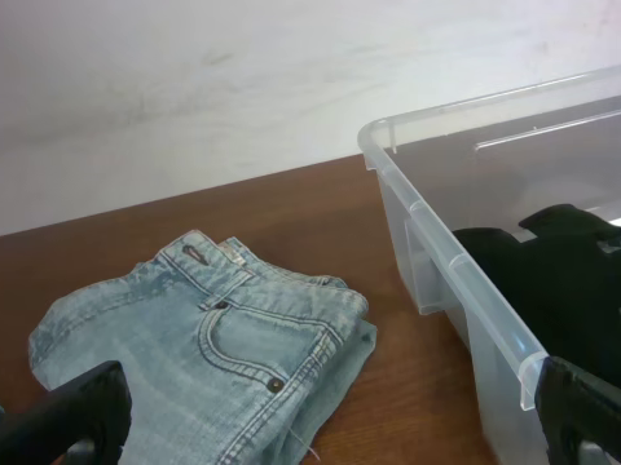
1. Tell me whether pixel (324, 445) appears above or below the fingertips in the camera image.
Below.
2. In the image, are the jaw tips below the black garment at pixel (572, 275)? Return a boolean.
True.
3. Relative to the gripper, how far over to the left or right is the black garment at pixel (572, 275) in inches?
5.6 inches right.
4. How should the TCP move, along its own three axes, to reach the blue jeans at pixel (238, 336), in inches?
2.8 inches left, 5.0 inches down, 6.6 inches forward.
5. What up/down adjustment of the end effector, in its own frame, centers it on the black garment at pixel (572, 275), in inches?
2.5 inches down.
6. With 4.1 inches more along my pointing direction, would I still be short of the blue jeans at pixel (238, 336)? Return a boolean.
True
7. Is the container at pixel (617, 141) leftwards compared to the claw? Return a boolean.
False
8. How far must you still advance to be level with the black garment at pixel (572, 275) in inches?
Roughly 5.8 inches.
